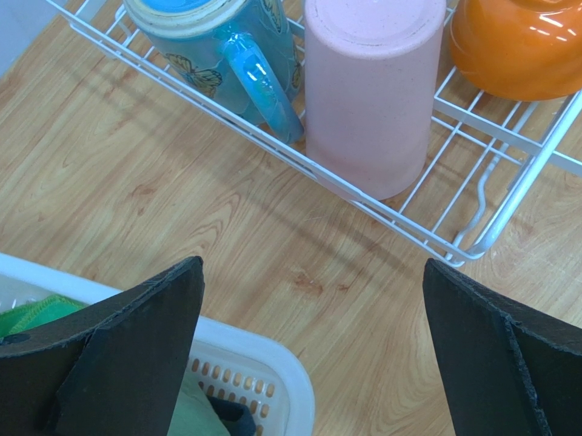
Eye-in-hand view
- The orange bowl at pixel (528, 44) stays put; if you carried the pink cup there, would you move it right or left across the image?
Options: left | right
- right
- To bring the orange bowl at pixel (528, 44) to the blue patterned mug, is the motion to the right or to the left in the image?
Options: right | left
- left
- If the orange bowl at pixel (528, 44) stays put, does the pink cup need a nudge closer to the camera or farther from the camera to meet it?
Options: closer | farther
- farther
